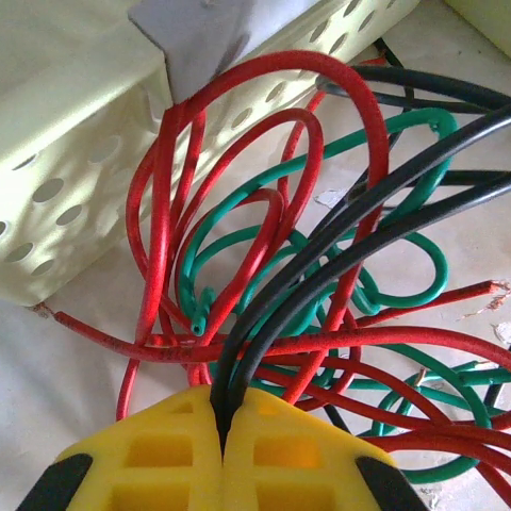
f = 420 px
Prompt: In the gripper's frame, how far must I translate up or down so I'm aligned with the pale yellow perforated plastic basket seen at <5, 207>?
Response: The gripper's vertical error to the pale yellow perforated plastic basket seen at <5, 207>, expressed in its own frame, is 45 millimetres up.

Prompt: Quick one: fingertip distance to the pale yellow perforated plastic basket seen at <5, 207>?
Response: The pale yellow perforated plastic basket seen at <5, 207> lies roughly 63 millimetres from the fingertips.

